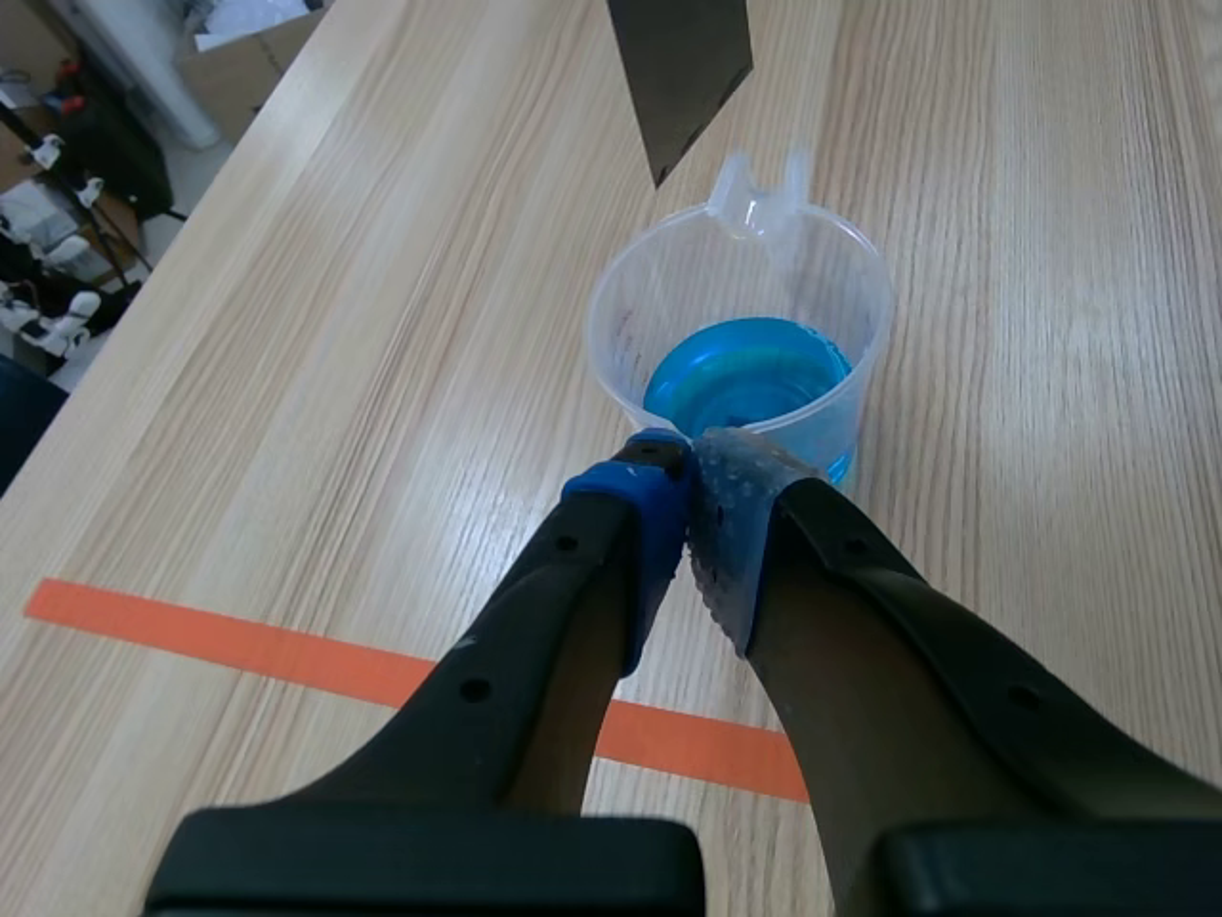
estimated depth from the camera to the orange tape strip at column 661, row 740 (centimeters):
25.2
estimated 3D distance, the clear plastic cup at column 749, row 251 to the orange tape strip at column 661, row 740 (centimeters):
17.0
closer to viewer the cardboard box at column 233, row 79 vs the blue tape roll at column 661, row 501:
blue tape roll
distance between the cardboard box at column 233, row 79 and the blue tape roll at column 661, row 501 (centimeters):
225.3
